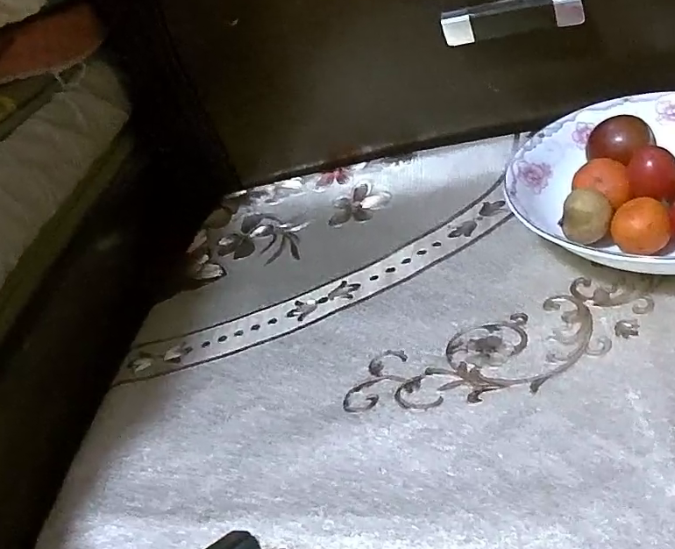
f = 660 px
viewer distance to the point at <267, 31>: 43.0 cm
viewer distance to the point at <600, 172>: 31.7 cm
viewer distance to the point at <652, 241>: 28.3 cm
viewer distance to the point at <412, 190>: 42.8 cm
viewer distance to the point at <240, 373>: 34.0 cm
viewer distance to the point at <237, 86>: 45.9 cm
